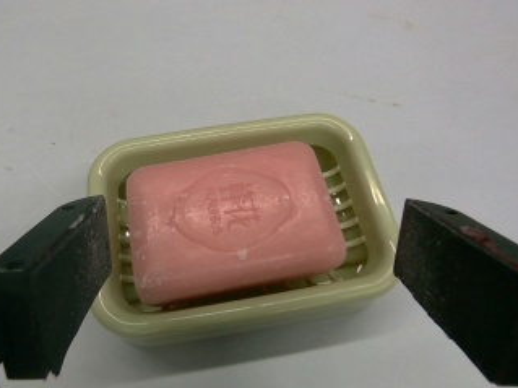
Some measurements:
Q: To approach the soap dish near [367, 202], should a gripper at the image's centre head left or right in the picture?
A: right
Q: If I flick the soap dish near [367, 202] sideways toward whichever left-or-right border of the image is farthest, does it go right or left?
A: left
